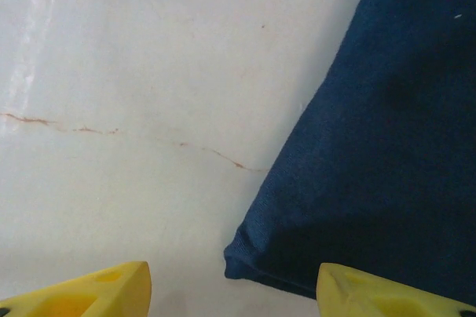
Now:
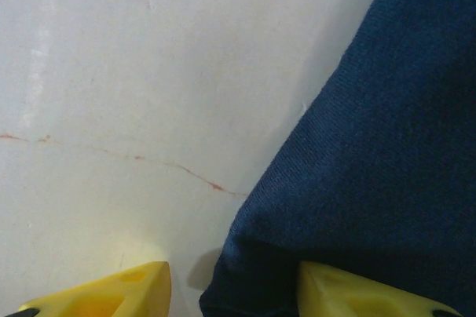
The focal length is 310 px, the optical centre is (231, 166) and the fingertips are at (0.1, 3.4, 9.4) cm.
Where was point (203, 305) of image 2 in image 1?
[226, 254]
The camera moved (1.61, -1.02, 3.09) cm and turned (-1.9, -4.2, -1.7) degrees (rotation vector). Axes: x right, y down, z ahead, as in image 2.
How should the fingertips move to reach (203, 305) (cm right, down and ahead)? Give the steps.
Match in image 1: (226, 254)
Lens distortion: small
With the camera's turn undone = (226, 254) rotated by (1.9, 4.2, 1.7) degrees = (246, 243)
Shift in y = 243 - 305 = -62 px
Pixels from centre = 243 - 166 = 77 px
Depth = (focal length × move down - pixels from centre × move ahead) / shift = (310 × (-1.02) - 77 × 3.09) / (-62) = (-316.2 - 237.93) / (-62) = -554.13 / (-62) = 8.9 cm
Right of the camera = (x - centre x) × depth / focal length = (203 - 231) × 8.9 / 310 = -0.8 cm
Down from the camera = (y - centre y) × depth / focal length = (305 - 166) × 8.9 / 310 = 4.0 cm
From the fingertips = (right, down, depth) - fingertips = (-0.8, 4.0, 8.9) - (0.1, 3.4, 9.4) = (-0.9, 0.6, -0.5) cm
Would the fingertips close on that exact spot? yes
